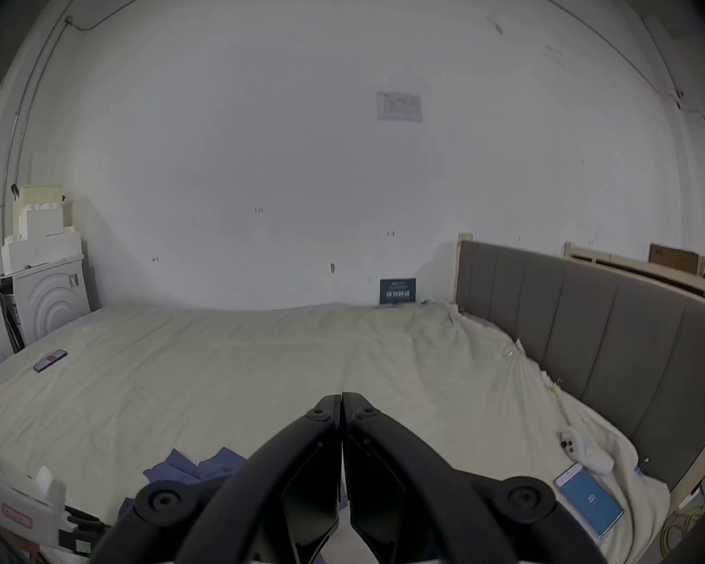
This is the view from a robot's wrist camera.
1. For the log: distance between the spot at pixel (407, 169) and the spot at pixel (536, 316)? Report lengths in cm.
86 cm
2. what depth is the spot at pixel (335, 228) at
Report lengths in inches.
45 in
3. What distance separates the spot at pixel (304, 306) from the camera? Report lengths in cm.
117 cm
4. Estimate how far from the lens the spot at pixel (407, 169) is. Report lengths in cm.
111 cm
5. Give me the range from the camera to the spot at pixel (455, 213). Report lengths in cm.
116 cm
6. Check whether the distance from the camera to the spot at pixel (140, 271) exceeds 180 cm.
nope
